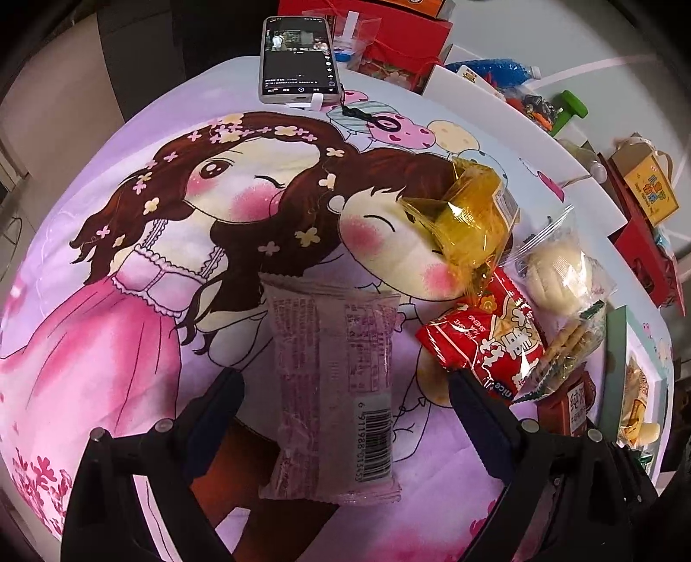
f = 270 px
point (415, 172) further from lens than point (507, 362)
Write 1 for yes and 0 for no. 1
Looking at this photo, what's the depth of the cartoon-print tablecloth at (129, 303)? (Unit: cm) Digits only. 11.2
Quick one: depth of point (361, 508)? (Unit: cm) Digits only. 10.4
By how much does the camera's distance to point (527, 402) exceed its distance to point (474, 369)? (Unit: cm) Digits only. 2.6
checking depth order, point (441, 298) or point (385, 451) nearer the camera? point (385, 451)
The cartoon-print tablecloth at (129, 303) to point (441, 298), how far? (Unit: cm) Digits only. 17.8
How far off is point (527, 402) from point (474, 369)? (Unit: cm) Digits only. 7.6
